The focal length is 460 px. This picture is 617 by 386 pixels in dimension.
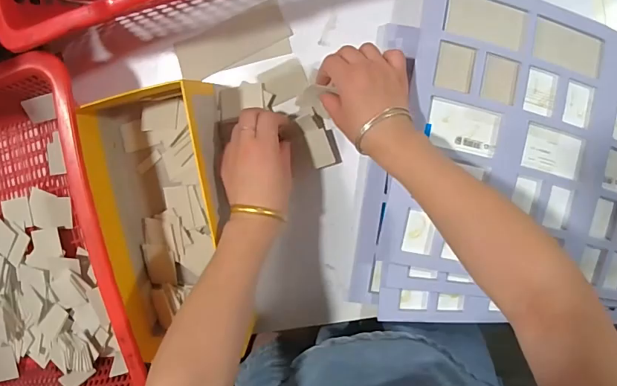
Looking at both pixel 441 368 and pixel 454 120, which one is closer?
pixel 441 368

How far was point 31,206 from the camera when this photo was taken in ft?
1.850

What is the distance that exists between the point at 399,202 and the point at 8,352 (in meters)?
0.611

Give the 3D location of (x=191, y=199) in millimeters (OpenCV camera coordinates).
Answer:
(-147, 7, 564)

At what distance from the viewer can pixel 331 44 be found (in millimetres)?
527

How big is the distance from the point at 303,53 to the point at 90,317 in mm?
453

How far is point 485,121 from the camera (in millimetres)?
497

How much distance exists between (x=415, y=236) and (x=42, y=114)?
1.727 ft

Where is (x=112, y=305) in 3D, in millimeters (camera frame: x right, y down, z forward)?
(-221, 122, 470)

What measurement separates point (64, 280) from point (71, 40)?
33.2cm

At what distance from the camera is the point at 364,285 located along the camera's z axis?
571 millimetres

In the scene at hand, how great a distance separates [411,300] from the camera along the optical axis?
1.855ft

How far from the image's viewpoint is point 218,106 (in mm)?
546

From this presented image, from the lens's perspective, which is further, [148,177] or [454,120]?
[148,177]

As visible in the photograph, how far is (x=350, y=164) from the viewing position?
0.552 meters

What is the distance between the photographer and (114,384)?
1.788 ft

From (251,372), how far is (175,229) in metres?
0.239

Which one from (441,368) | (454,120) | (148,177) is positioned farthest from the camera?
(148,177)

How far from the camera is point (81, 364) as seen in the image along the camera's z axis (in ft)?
1.861

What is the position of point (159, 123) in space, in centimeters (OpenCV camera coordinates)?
(-18.4, -8.8, 54.3)

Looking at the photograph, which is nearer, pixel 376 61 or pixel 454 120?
pixel 376 61

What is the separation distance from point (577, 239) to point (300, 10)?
446mm

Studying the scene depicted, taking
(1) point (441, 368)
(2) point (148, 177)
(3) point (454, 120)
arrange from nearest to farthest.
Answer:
(1) point (441, 368)
(3) point (454, 120)
(2) point (148, 177)
